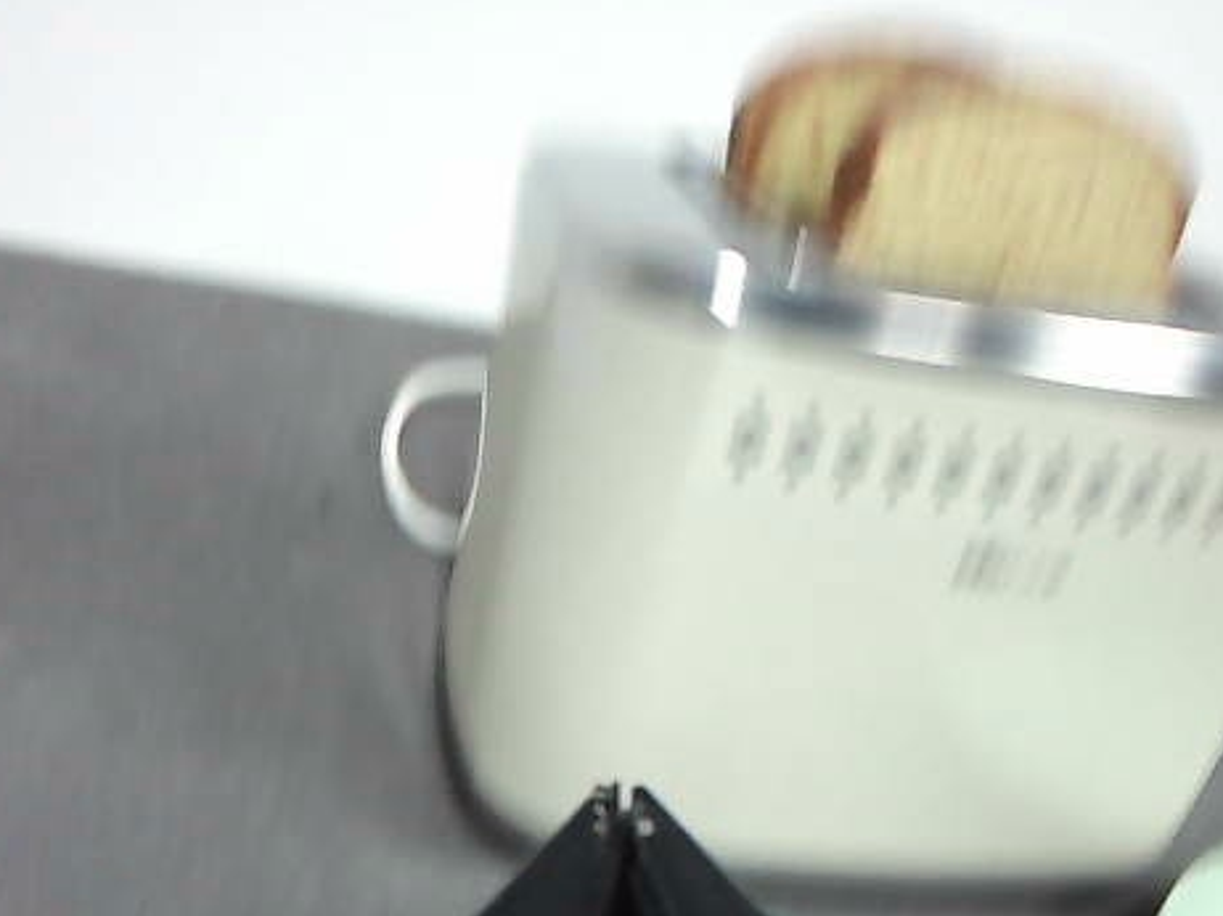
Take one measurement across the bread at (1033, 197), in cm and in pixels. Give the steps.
Physical span ≈ 9.6 cm
Edges: (839, 167), (1185, 221)
Apparent span = sqrt((1185 - 839)^2 + (221 - 167)^2) = 350 px
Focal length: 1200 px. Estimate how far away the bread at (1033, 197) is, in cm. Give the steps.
Depth = focal length * physical span / apparent span = 1200 * 9.6 / 350 = 32.9 cm
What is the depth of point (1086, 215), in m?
0.322
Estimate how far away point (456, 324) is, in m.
0.787
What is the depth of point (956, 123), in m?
0.314
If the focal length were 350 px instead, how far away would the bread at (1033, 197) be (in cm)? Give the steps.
Depth = focal length * physical span / apparent span = 350 * 9.6 / 350 = 9.6 cm
